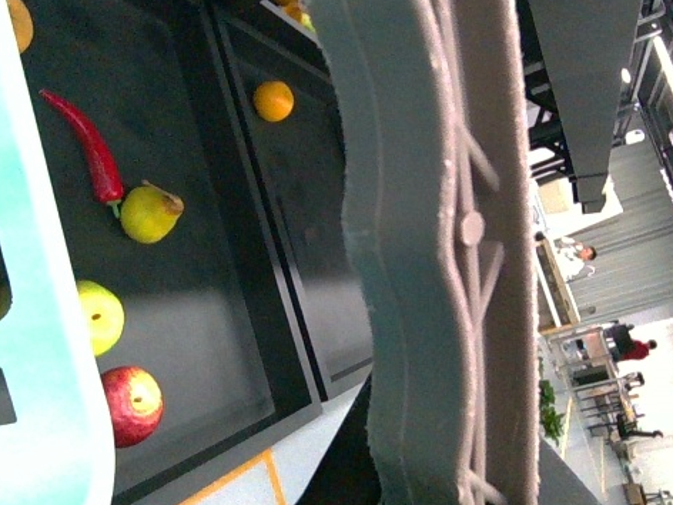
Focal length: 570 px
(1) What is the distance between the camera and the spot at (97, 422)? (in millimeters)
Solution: 222 millimeters
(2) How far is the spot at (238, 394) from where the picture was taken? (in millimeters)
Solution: 834 millimeters
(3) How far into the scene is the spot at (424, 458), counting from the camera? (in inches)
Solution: 2.5 inches
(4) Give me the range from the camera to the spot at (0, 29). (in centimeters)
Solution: 19.9 centimeters
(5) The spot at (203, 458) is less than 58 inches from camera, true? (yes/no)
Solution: yes
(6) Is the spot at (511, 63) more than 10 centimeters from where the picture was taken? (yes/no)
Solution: no
